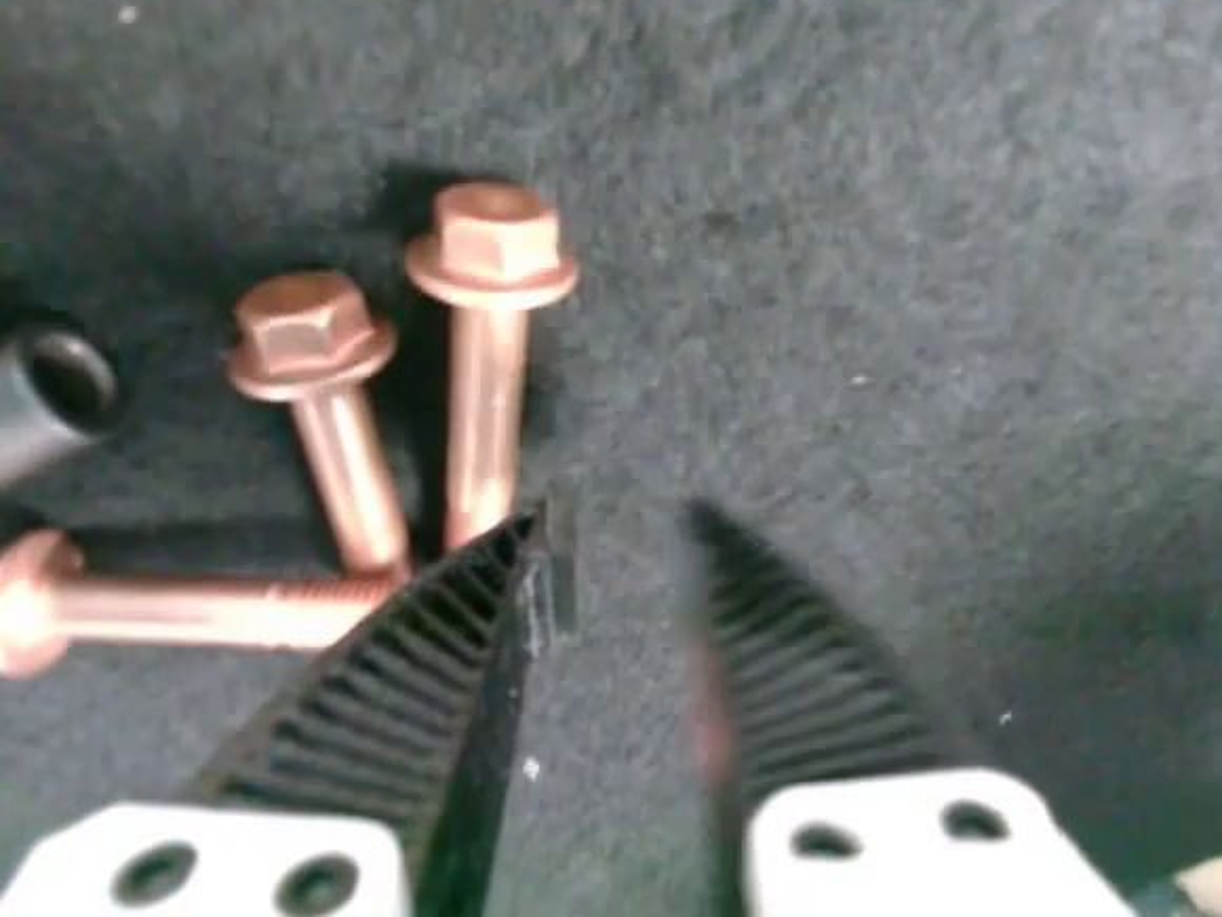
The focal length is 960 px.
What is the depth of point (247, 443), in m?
0.142
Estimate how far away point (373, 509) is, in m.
0.138
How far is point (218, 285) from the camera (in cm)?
13.0
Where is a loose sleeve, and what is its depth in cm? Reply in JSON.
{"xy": [43, 397], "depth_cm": 12.8}
